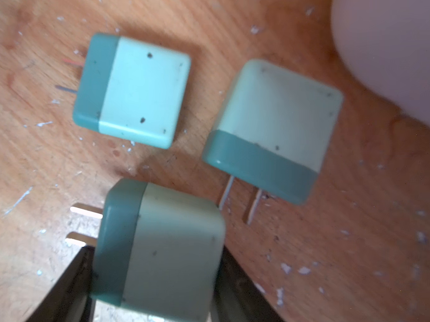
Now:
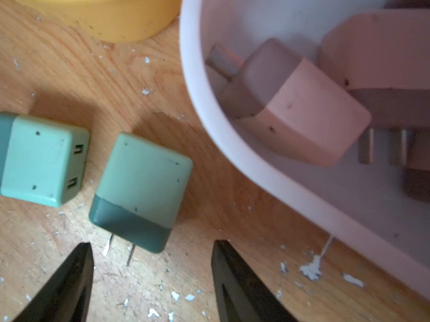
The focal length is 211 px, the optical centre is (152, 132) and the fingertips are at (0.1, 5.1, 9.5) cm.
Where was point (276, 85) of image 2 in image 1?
out of view
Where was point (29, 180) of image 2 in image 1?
[136, 111]
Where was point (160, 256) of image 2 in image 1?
[269, 220]
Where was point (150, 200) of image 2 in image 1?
[296, 138]
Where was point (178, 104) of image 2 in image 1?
[294, 45]
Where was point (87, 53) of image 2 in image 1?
out of view
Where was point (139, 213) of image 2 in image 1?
[282, 153]
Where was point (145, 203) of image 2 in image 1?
[289, 140]
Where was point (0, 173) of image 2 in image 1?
[99, 103]
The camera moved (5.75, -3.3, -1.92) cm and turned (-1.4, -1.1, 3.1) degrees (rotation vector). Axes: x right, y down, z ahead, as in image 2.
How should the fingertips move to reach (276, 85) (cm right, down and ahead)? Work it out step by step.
In image 1: out of view, so can't triangulate
Depth by eye ≈ 7.6 cm
Right of the camera = (x - centre x) · depth / focal length = (276 - 152) · 7.6 / 211 = 4.5 cm
Down from the camera = (y - centre y) · depth / focal length = (85 - 132) · 7.6 / 211 = -1.7 cm
Offset = (right, down, depth) - fingertips = (4.5, -1.7, 7.6) - (0.1, 5.1, 9.5) = (4.4, -6.8, -1.9) cm
Between the fingers? no
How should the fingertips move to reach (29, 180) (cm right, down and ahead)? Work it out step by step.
In image 1: (136, 111)
Lens distortion: small
Corrected for the turn = (136, 111) rotated by (1.4, 1.1, -3.1) degrees = (139, 107)
Disparity in x = 139 - 29 = 110 px
Pixels from centre = 139 - 152 = -13 px
Depth = (focal length · move right - pixels from centre · move ahead) / disparity = (211 · 5.75 - (-13) · (-1.92)) / 110 = (1213.25 - 24.96) / 110 = 1188.29 / 110 = 10.8 cm
Right of the camera = (x - centre x) · depth / focal length = (29 - 152) · 10.8 / 211 = -6.3 cm
Down from the camera = (y - centre y) · depth / focal length = (180 - 132) · 10.8 / 211 = 2.5 cm
Offset = (right, down, depth) - fingertips = (-6.3, 2.5, 10.8) - (0.1, 5.1, 9.5) = (-6.4, -2.6, 1.3) cm
Between the fingers? no
